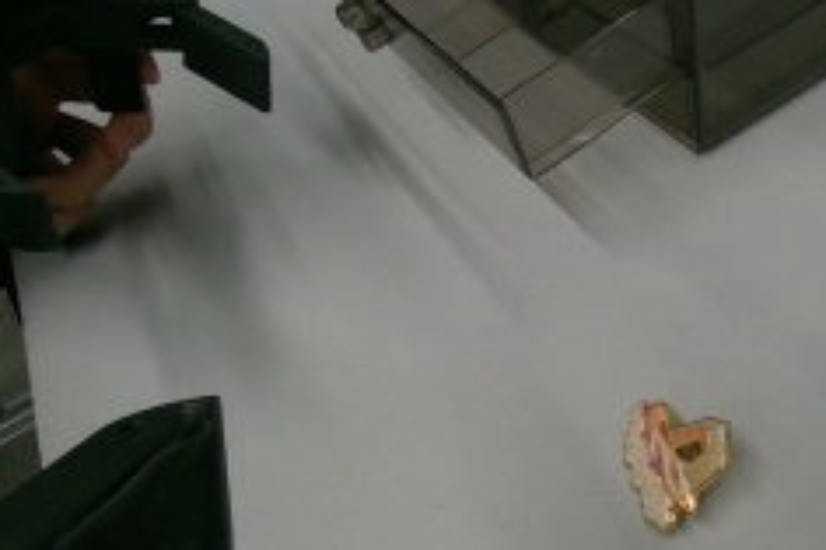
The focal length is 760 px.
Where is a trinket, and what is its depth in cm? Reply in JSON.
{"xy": [673, 460], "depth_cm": 20.5}
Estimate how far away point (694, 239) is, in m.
0.258
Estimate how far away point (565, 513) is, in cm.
21.4
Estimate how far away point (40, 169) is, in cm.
30.8
